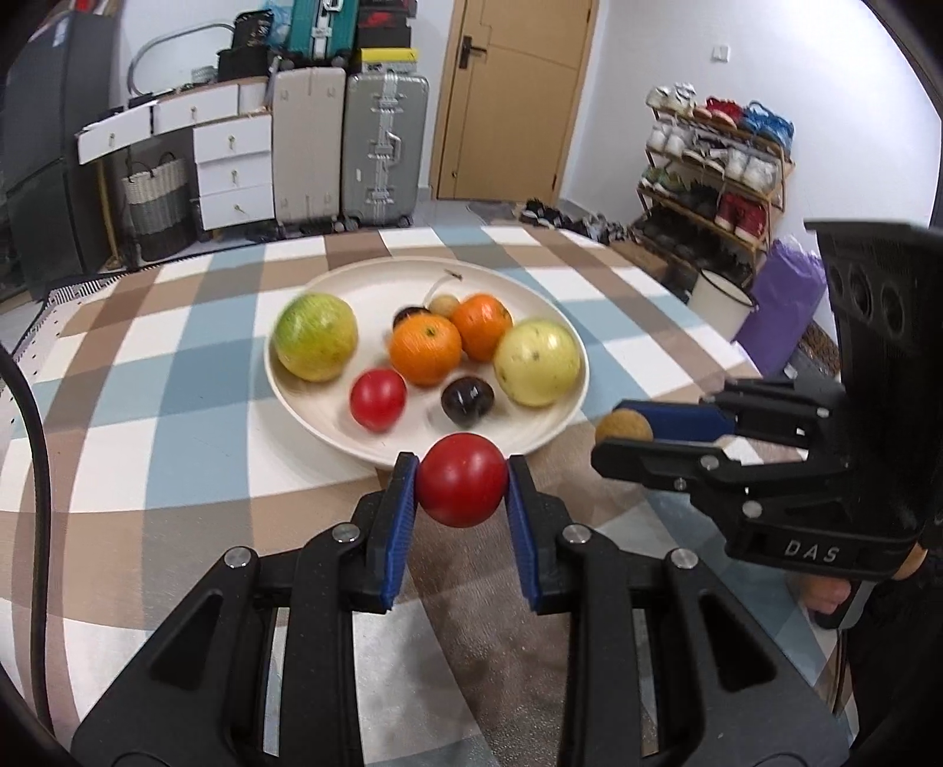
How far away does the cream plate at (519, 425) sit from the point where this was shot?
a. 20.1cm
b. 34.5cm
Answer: a. 20.1cm
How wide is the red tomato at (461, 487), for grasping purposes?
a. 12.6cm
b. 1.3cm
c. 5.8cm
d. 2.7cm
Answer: d. 2.7cm
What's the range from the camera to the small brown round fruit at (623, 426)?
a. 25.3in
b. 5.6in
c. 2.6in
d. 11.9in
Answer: b. 5.6in
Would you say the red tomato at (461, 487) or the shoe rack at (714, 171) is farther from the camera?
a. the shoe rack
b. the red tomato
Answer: a. the shoe rack
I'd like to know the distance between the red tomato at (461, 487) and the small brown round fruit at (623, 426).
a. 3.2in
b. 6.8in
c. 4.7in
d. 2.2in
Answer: a. 3.2in
